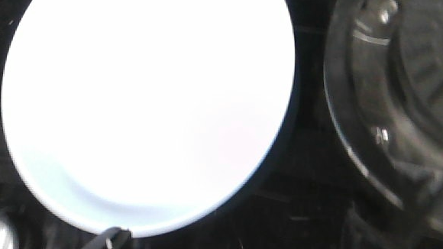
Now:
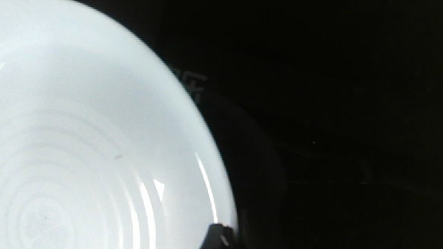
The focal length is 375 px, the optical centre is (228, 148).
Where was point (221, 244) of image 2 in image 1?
on the gripper
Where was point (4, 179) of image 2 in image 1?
out of view
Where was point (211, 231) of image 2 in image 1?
on the gripper
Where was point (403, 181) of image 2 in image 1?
[283, 235]
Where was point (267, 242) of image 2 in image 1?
on the gripper
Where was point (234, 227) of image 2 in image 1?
on the gripper
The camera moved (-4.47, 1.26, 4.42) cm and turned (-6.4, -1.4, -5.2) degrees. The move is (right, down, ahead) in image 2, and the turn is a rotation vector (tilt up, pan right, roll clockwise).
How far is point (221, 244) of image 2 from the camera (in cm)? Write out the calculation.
Same point in image 1: it moves with the camera, so can't triangulate
Depth by eye ≈ 9.6 cm
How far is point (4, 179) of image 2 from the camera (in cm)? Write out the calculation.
Same point in image 1: out of view, so can't triangulate
Depth by eye ≈ 15.4 cm
